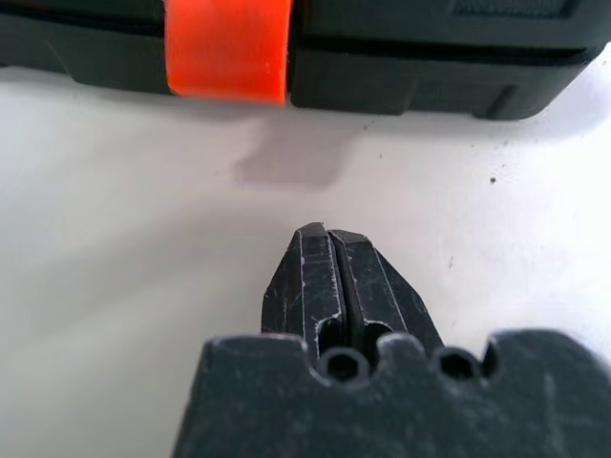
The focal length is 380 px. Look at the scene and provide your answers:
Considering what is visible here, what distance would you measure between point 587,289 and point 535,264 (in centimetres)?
1.5

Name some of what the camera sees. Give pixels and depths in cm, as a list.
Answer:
- latch (227, 48): 8.6 cm

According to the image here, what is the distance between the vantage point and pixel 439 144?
12.5cm

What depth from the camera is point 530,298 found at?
10.7 centimetres

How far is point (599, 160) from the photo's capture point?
0.128 m

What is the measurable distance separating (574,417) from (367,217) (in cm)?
8.0

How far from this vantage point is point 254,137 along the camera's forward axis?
0.407 feet

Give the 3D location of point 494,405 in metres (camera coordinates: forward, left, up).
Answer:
(0.045, -0.024, -0.022)

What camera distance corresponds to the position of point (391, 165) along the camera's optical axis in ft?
0.401

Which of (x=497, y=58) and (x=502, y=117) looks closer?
(x=497, y=58)

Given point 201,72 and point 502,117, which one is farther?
point 502,117

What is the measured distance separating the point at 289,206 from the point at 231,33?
0.170 feet

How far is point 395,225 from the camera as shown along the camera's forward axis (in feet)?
0.381

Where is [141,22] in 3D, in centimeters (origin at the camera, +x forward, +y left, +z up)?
(9.8, 4.1, 5.4)

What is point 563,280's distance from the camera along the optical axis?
10.8 centimetres

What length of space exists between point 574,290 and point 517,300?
0.054 feet

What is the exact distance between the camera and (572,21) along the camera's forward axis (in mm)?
93

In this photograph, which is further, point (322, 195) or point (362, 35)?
point (322, 195)
